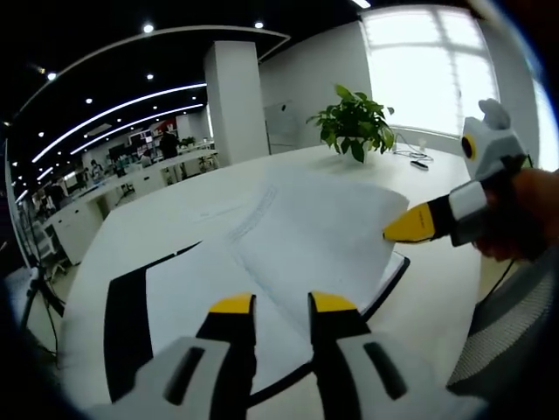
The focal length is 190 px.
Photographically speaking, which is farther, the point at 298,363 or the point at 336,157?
the point at 336,157

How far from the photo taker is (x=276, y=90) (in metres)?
3.155

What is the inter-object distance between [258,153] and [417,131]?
7.864 ft

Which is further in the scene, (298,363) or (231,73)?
(231,73)

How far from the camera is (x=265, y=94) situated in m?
3.451

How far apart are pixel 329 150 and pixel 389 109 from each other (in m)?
0.523

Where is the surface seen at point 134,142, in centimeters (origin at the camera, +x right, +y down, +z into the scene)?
(-377.2, -173.0, 333.6)

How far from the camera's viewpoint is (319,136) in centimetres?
279.1

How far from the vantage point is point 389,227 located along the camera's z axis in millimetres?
143

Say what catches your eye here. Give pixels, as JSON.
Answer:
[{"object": "raised page", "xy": [323, 220]}]

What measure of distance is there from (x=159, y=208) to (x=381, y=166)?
0.938m

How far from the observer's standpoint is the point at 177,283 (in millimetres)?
251

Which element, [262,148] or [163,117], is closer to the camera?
[262,148]

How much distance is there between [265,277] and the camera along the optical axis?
24.6 centimetres

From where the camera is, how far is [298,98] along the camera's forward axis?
2831 millimetres

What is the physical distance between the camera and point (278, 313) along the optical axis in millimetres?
192

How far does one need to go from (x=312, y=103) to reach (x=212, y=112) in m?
1.657

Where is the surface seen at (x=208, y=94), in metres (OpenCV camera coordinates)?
(-1.271, -2.007, 2.549)
